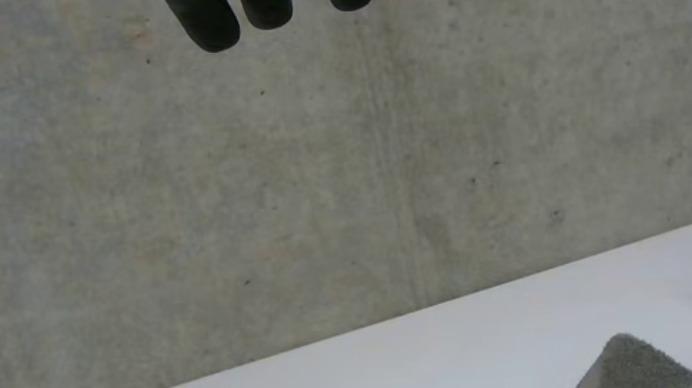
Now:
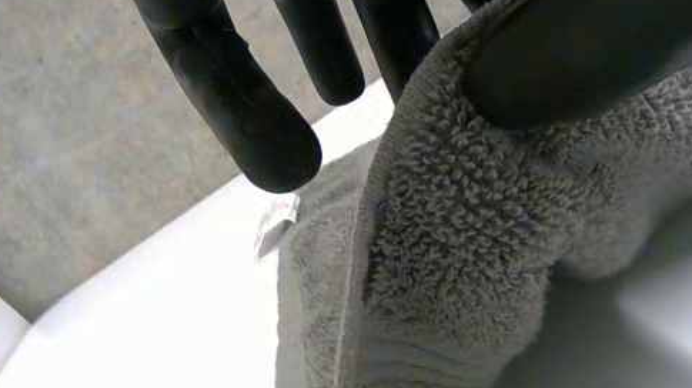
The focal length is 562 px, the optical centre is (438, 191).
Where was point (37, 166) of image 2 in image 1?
[11, 312]
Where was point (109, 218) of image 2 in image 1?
[63, 374]
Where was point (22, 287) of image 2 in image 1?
out of view
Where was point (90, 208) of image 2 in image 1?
[48, 362]
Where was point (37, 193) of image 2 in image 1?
[1, 338]
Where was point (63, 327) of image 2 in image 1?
out of view
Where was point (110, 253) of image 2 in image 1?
out of view
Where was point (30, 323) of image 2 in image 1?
out of view
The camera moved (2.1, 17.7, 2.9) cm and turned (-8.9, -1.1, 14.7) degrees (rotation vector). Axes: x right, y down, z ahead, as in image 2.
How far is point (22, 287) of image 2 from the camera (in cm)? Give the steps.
Match in image 1: out of view, so can't triangulate
Estimated depth ~ 62.6 cm
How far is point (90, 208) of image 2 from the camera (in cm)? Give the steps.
Match in image 1: (48, 362)
Lens distortion: small
Without the rotation = (48, 362) rotated by (8.9, 1.1, -14.7) degrees = (123, 355)
Parallax in y = 355 - 208 = 147 px
Pixels from centre = 355 - 191 = 164 px
Depth = (focal length * move down - pixels from centre * move ahead) / parallax = (562 * 17.7 - 164 * 2.9) / 147 = (9947.4 - 475.6) / 147 = 9471.8 / 147 = 64.4 cm
